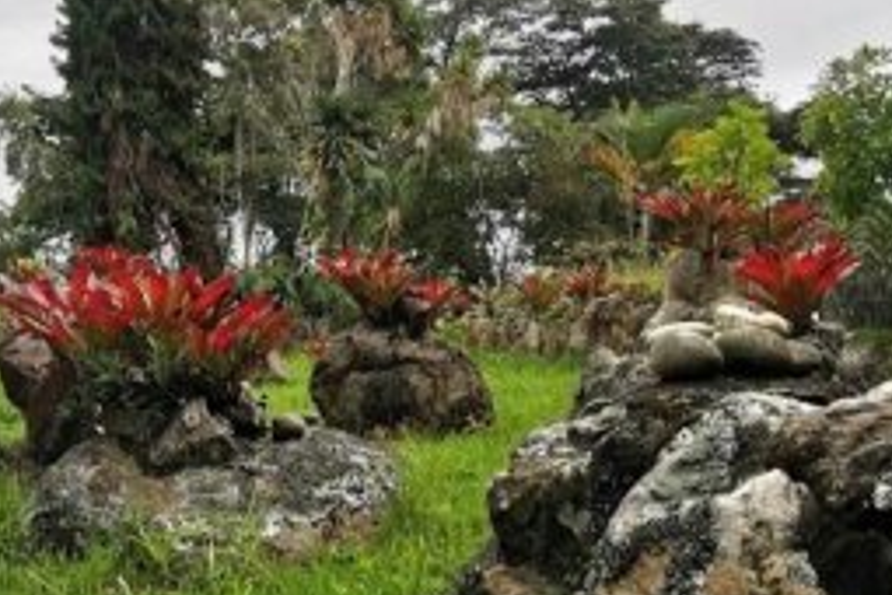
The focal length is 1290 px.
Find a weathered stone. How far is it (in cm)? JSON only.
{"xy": [218, 495], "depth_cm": 375.7}
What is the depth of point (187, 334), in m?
4.02
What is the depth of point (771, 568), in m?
2.16
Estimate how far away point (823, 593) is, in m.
2.11
